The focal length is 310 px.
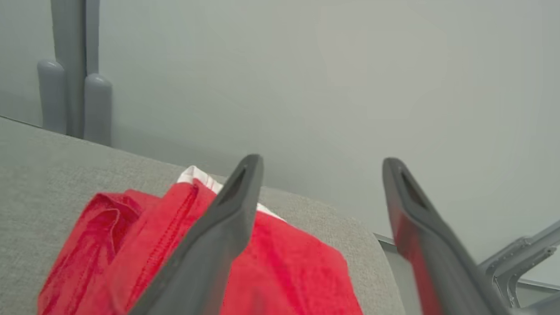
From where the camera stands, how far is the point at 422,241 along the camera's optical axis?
0.070 metres

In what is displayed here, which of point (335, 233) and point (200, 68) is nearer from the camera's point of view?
point (335, 233)

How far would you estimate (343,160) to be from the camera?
0.641m

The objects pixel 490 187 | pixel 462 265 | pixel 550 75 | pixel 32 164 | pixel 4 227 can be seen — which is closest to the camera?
pixel 462 265

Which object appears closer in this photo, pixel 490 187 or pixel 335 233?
pixel 335 233

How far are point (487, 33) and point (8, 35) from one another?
0.725 metres

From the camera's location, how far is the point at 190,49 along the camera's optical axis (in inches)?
19.26

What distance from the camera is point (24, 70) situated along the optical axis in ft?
1.711

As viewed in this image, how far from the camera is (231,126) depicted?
1.939ft

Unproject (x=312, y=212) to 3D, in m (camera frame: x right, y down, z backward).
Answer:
(0.037, 0.062, -0.346)

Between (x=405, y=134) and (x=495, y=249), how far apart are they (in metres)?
0.583

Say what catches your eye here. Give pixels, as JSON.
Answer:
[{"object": "garment", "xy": [289, 282]}]

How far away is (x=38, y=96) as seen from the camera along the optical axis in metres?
0.553

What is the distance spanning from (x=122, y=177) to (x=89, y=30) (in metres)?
0.309

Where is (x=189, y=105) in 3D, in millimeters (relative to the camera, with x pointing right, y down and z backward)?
(-156, -93, -562)

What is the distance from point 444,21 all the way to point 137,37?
463mm

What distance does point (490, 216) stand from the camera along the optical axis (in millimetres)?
771

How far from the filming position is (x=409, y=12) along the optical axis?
427 mm
